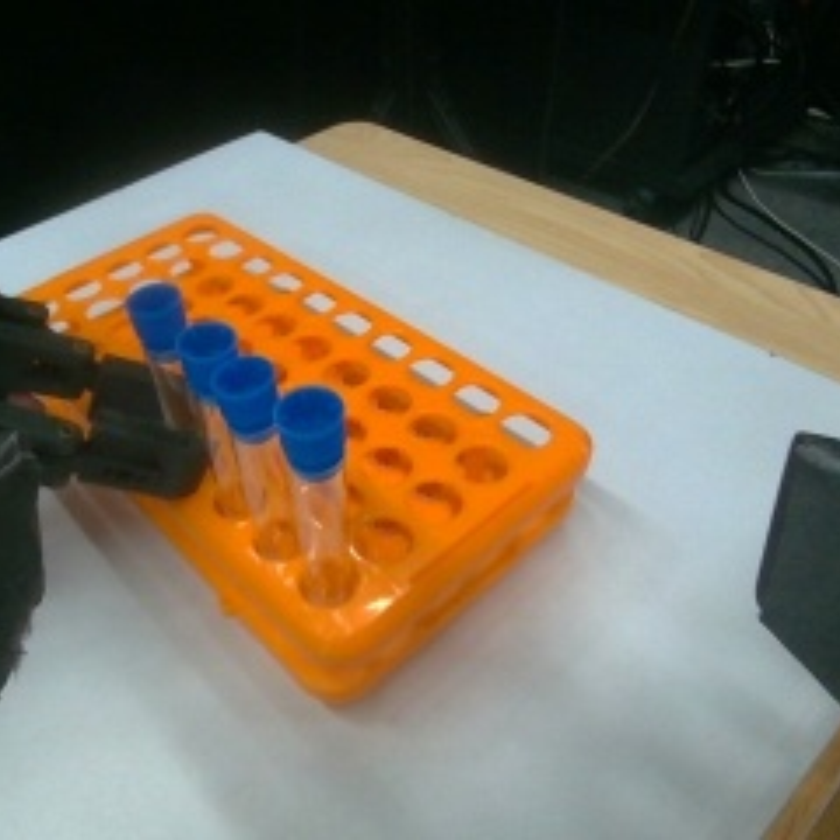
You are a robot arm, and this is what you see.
Operator: Please estimate the real-world length of the blue cap located at (309,411), taking its longest visible dimension. (in m) Number only.
Robot: 0.021
Operator: The blue cap located at (309,411): how wide? (in m) Number only.
Robot: 0.014
Operator: Tell me: the orange rack located at (467,460) or the blue-capped test tube located at (246,393), which is nearer the camera?
Robot: blue-capped test tube
Operator: Range to the blue cap located at (309,411)? (in m) Number only.
Robot: 0.174
